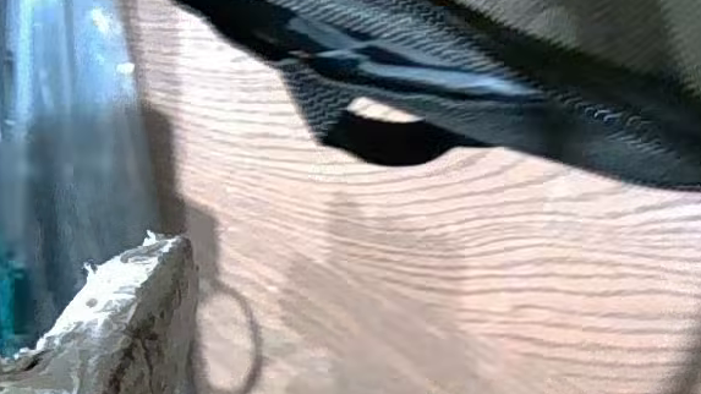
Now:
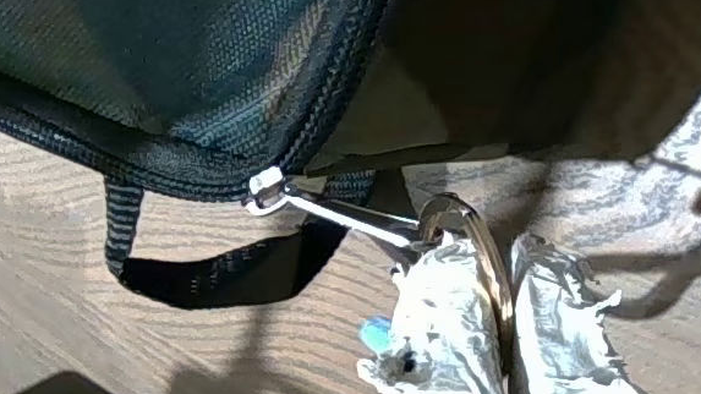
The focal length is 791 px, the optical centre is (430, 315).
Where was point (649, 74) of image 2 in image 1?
out of view
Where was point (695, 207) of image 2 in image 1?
out of view
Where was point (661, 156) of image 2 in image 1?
out of view
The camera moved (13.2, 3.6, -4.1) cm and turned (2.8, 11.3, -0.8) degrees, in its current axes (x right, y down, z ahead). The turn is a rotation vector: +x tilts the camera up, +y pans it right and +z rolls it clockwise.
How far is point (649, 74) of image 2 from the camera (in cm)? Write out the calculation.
In image 1: out of view, so can't triangulate
Depth ≈ 27.5 cm
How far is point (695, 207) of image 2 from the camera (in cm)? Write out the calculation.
In image 1: out of view, so can't triangulate
Depth ≈ 28.1 cm
